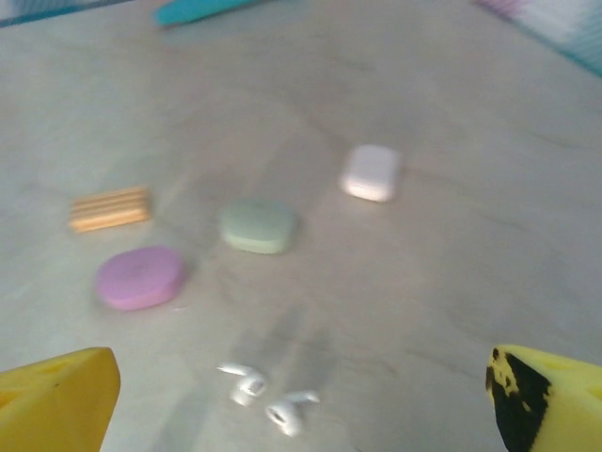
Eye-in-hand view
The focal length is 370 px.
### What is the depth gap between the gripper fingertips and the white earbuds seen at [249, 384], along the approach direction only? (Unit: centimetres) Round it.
Around 10 centimetres.

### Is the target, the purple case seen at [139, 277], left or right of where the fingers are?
Left.

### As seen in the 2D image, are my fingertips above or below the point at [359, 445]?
Above.

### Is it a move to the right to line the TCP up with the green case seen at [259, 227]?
No.

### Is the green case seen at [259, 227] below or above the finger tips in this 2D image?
Above.

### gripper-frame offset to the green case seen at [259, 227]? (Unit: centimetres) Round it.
Left: 3 centimetres, down: 5 centimetres, forward: 19 centimetres.

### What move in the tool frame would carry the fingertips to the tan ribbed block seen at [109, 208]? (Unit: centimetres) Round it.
Left: 16 centimetres, down: 5 centimetres, forward: 22 centimetres.

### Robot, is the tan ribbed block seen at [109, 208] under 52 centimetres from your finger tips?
Yes.

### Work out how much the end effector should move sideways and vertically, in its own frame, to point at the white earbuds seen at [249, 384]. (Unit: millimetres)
Left: 32 millimetres, down: 119 millimetres.

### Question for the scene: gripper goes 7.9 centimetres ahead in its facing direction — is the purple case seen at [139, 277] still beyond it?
Yes.

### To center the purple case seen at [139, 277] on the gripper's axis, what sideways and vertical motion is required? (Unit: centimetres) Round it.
Left: 12 centimetres, down: 8 centimetres.

